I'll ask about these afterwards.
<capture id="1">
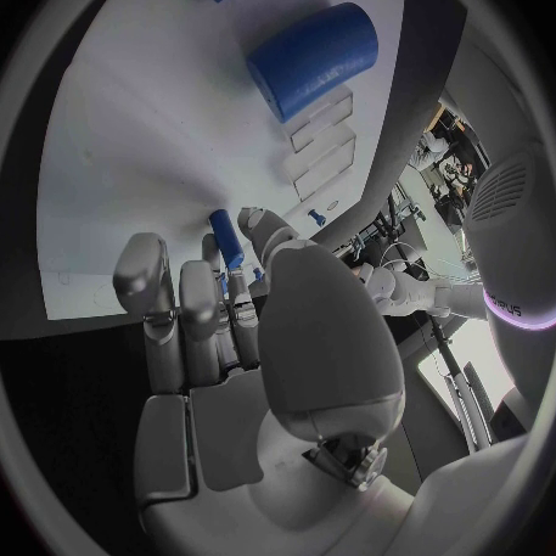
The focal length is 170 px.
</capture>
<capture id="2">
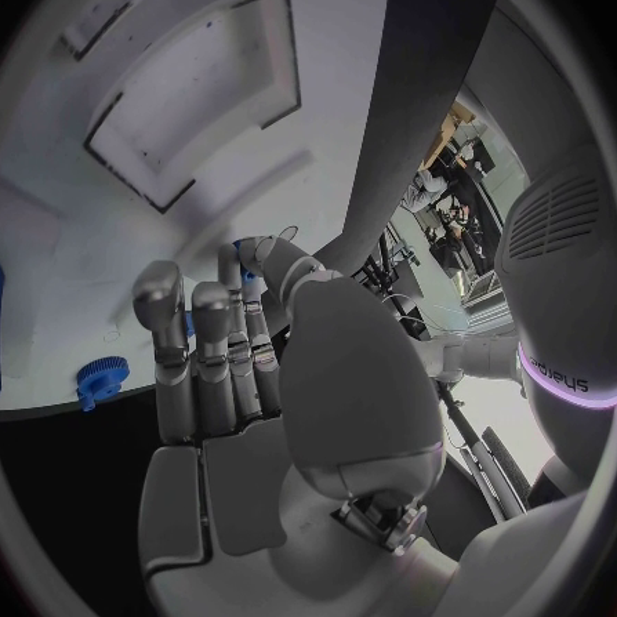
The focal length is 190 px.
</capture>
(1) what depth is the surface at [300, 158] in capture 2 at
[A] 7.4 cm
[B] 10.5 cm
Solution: B
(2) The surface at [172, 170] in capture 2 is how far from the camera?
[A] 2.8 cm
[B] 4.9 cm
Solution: B
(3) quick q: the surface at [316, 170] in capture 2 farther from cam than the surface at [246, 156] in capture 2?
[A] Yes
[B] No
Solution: A
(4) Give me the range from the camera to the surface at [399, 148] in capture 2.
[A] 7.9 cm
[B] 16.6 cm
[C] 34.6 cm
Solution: B
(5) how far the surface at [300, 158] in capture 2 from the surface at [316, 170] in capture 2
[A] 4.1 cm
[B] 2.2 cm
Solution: B
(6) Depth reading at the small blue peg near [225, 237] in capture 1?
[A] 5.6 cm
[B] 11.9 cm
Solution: B
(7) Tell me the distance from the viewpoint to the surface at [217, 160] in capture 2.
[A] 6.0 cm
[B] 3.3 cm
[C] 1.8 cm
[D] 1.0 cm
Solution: A
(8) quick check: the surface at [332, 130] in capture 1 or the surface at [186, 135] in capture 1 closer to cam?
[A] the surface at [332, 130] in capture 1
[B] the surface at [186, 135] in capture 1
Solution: B
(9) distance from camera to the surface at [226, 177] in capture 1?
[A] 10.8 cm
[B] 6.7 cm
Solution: A
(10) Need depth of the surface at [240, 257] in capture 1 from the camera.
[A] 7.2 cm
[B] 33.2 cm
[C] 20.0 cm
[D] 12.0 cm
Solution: D
